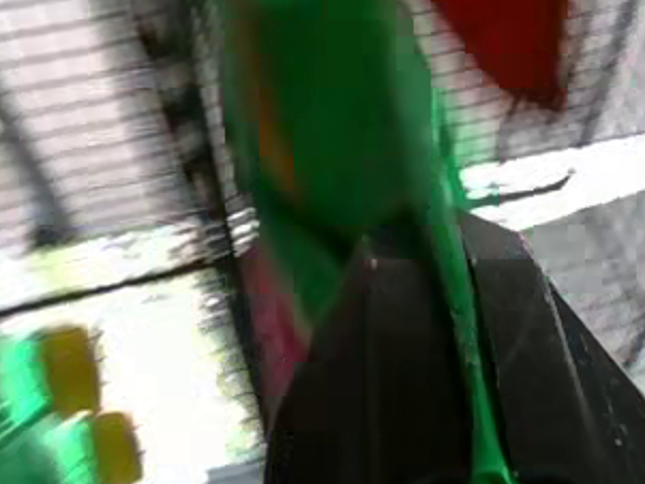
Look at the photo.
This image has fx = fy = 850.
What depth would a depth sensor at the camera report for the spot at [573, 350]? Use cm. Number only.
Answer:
7.1
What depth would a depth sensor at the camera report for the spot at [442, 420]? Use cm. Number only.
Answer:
6.5
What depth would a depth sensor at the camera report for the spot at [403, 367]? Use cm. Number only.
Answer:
6.8
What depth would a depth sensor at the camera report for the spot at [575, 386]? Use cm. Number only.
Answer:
6.7
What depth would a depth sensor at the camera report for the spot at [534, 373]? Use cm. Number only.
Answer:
6.8
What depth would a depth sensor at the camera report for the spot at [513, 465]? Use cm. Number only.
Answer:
6.3
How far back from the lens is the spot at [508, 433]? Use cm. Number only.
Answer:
6.4
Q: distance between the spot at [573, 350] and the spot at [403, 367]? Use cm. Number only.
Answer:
1.5
